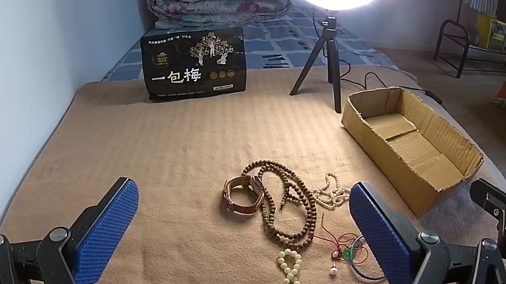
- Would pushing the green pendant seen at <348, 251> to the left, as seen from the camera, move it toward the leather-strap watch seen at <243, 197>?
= yes
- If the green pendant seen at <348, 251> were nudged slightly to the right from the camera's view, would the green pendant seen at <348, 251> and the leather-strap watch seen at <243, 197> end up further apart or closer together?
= further apart
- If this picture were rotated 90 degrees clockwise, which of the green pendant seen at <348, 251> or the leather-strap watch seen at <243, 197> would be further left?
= the green pendant
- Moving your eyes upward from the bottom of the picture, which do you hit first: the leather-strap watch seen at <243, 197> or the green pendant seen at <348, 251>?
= the green pendant
